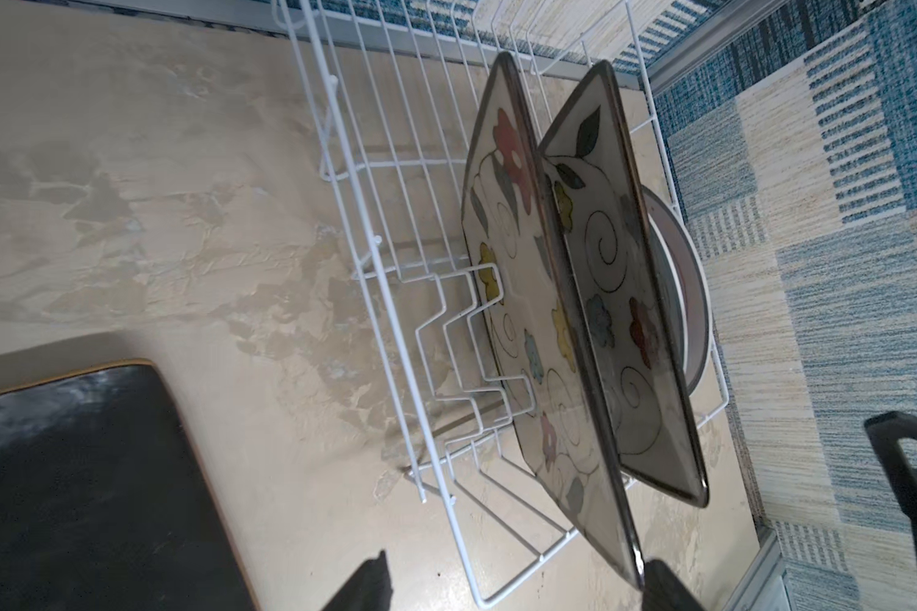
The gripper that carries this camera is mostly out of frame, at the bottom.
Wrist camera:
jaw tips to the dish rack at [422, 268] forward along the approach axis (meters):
0.29
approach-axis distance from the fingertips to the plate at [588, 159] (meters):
0.19
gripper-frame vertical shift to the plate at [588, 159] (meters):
up: 0.07
